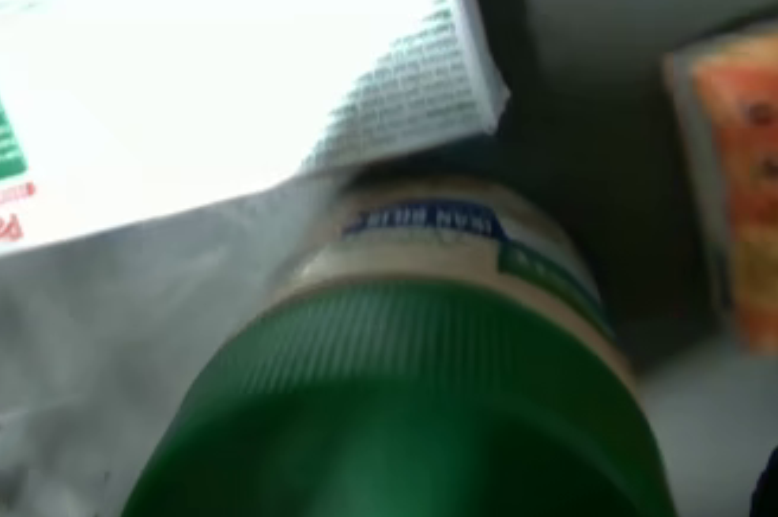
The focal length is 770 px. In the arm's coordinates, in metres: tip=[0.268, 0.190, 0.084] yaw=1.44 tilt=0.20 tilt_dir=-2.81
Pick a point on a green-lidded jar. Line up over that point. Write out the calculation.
Green-lidded jar: at (399, 489)
Going straight down, the gripper lands at: (368, 487)
Gap right in the image ≈ 0.005 m
Gap up in the image ≈ 0.014 m
Image right, in the arm's axes = (cos(yaw), sin(yaw)) = (cos(1.44), sin(1.44)) = (0.130, 0.991)
Image up, in the arm's axes = (-sin(yaw), cos(yaw)) = (-0.991, 0.130)
Move = gap right × image right + gap up × image up = 0.005 × (0.130, 0.991) + 0.014 × (-0.991, 0.130) = (-0.013, 0.007) m
Goal = tip + move = (0.268, 0.190) + (-0.013, 0.007) = (0.255, 0.197) m
Length of the move = √((-0.013)² + 0.007²) = 0.015 m
Already lined up (within 0.02 m)? 0.015 < 0.02, so yes
